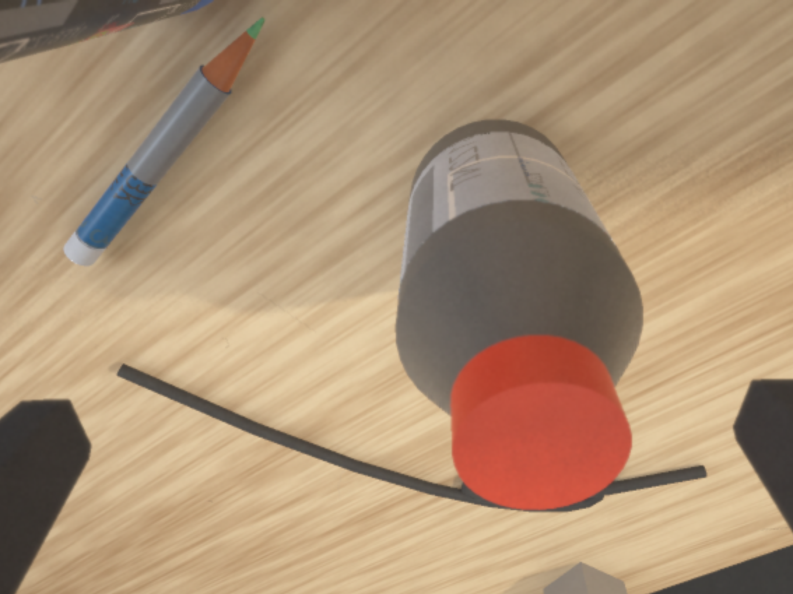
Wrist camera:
Input: Give the horizontal offset in the image from the fingertips to the bottle @ column 516, row 316. (in millimetres) Use signs: + is right.
Output: 19
Input: gripper axis vs point column 474, row 322: inside 30 mm? Reply YES or NO.
Output: YES
Input: How far must I push the gripper forward so the fingertips line up with the pen (millimetres)?
Output: 116
Input: Current distance from fingertips to point column 516, row 565 (millimetres)?
Output: 253
Input: How much more must the gripper move forward for its fingers to be level with the bottle @ column 516, row 316 (millimetres)?
Output: 26
